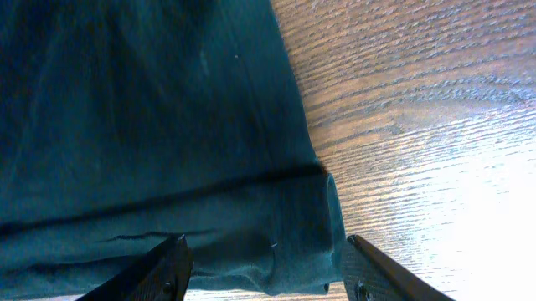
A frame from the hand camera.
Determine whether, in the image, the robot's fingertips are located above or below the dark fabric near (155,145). In the image, the robot's fingertips are below the dark fabric near (155,145).
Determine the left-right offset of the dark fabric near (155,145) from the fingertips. My estimate is 0.060 m to the left.
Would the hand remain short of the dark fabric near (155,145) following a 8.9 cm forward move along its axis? no
